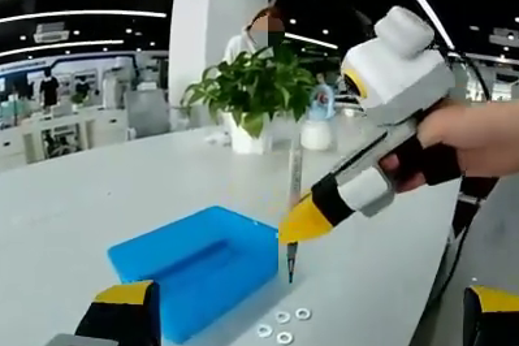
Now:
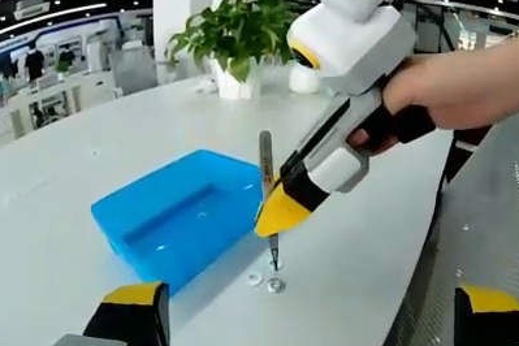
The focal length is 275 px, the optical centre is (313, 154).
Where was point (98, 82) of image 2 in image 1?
[111, 119]
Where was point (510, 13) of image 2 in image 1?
[516, 60]
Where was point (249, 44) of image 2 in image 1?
[262, 101]
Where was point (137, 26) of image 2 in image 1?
[152, 67]
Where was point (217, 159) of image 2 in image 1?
[231, 216]
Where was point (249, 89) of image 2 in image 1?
[261, 144]
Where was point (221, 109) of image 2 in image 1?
[234, 163]
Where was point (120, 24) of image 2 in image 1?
[136, 63]
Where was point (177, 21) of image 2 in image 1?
[193, 70]
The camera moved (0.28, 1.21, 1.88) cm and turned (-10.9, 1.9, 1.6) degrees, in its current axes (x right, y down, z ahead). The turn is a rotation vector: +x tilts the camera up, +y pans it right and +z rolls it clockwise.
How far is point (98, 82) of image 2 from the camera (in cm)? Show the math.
Same point in image 1: (111, 119)
Lens distortion: too large to triangulate
Depth by eye ≈ 185.3 cm
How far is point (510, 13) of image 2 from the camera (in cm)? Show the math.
Same point in image 1: (516, 60)
Lens distortion: too large to triangulate
Depth by eye ≈ 344.6 cm
